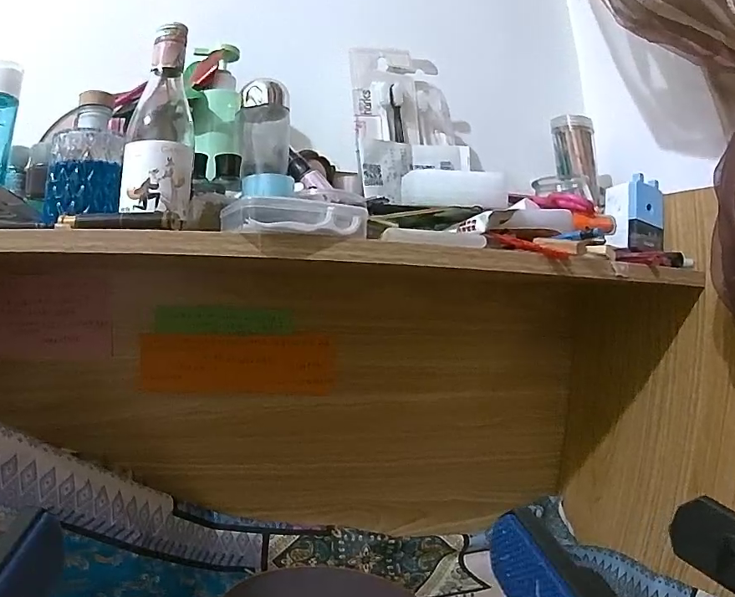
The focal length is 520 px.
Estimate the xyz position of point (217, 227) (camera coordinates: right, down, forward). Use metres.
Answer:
(-0.099, -0.049, 0.332)

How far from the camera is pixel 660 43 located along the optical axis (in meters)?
0.407

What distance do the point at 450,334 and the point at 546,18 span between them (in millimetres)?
500

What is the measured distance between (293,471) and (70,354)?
0.887ft

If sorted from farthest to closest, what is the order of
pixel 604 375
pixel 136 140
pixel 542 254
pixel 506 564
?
pixel 604 375 > pixel 542 254 > pixel 136 140 > pixel 506 564

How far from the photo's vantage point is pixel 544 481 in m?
0.628

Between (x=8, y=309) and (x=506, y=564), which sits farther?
(x=8, y=309)

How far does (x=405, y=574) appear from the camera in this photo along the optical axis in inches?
20.72

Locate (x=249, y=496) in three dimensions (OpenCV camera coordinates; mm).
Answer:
(-125, 214, 518)

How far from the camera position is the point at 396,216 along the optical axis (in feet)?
1.218

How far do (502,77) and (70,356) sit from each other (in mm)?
627

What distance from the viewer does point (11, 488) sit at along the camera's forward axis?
0.296 meters

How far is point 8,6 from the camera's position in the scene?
0.441m

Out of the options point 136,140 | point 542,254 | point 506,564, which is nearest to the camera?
point 506,564

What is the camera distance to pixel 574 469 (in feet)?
1.957

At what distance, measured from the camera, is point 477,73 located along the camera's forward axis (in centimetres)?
61.8

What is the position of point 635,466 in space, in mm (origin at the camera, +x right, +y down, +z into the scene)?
(307, 173, 498)

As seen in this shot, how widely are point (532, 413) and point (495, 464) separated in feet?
0.260

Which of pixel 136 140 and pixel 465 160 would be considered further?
pixel 465 160

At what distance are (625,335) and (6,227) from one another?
1.980ft

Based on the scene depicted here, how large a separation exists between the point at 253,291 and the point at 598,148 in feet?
1.658

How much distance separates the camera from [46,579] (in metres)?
0.075
